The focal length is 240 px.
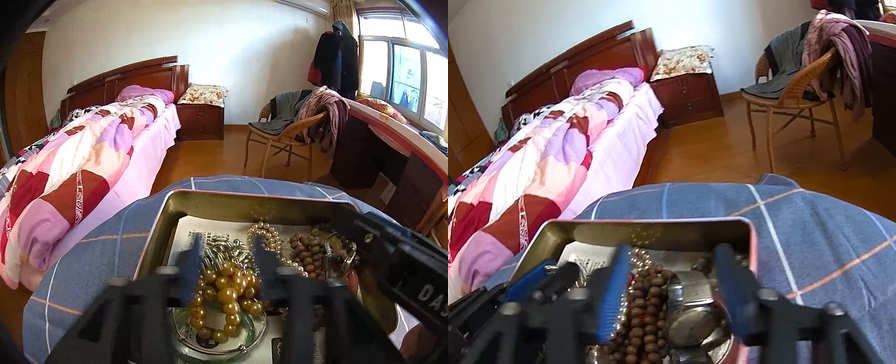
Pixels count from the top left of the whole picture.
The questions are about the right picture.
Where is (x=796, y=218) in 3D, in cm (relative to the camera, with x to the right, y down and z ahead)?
(10.5, 3.0, 17.7)

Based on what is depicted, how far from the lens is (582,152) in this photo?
0.815m

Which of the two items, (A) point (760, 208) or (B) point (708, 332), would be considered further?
(A) point (760, 208)

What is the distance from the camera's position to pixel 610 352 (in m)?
0.121

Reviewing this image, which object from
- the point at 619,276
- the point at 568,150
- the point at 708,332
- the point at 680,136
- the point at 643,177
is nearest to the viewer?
the point at 619,276

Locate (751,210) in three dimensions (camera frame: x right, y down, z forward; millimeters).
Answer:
(71, 25, 202)

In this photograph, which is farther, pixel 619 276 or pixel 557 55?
pixel 557 55

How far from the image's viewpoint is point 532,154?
744 millimetres

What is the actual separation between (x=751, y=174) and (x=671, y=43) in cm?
151.4

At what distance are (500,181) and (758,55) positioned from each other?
88.97 inches

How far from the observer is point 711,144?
165.9 centimetres

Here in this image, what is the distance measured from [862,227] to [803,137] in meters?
1.412

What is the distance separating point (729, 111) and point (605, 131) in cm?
127.5

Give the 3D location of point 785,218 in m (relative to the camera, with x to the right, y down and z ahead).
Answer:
(0.097, 0.031, 0.181)

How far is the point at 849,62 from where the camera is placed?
0.581 m

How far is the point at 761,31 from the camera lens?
1.768 meters

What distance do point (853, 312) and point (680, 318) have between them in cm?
11.5

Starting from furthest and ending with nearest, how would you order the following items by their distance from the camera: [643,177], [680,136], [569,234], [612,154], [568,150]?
[680,136] → [643,177] → [612,154] → [568,150] → [569,234]

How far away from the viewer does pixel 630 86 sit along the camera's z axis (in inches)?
63.27

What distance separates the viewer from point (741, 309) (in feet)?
0.224

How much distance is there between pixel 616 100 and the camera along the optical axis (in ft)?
4.408

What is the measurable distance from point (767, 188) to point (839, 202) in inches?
2.93
